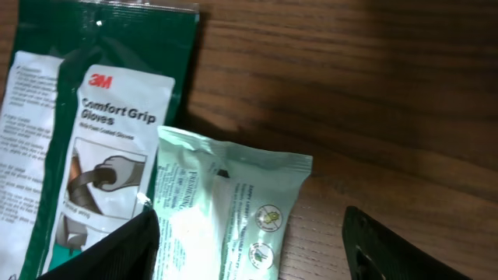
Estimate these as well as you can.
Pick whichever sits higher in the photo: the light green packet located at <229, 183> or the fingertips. the light green packet located at <229, 183>
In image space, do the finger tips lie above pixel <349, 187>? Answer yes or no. no
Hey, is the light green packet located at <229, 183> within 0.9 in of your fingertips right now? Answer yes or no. no
